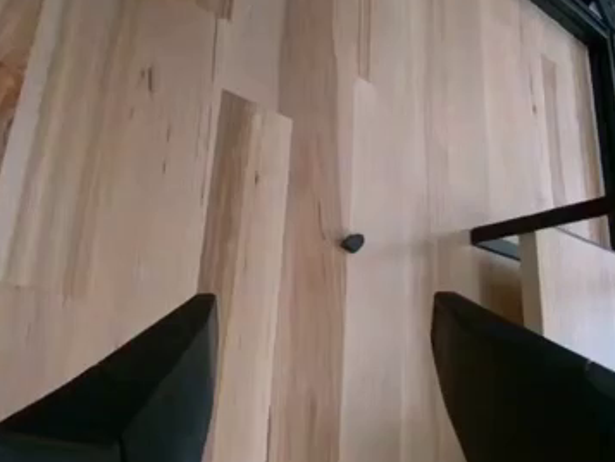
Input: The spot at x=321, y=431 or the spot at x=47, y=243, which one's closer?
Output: spot at x=47, y=243
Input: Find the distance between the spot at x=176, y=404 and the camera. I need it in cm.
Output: 7.6
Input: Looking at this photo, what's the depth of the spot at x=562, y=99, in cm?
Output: 51.7
